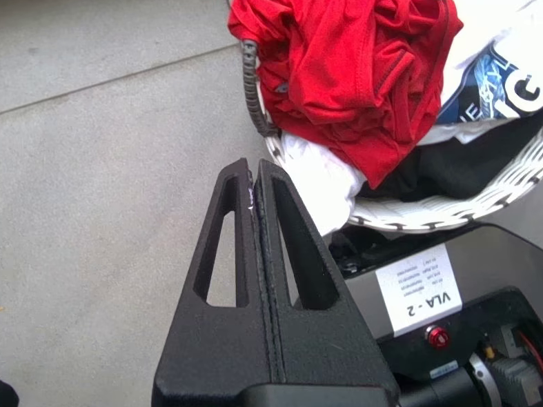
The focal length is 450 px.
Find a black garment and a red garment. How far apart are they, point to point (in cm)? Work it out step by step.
Black garment: at (449, 168), depth: about 52.0 cm
Red garment: at (354, 34), depth: about 39.4 cm
Offset across the image: about 18.8 cm
Depth offset = 52.0 - 39.4 = 12.6 cm
Distance = sqrt(offset across the image^2 + depth offset^2) = sqrt(18.8^2 + 12.6^2) = 22.6 cm
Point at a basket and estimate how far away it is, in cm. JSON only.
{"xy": [437, 213], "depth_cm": 51.9}
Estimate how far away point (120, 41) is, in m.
0.770
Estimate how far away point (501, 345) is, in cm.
70.7
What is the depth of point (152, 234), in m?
0.802
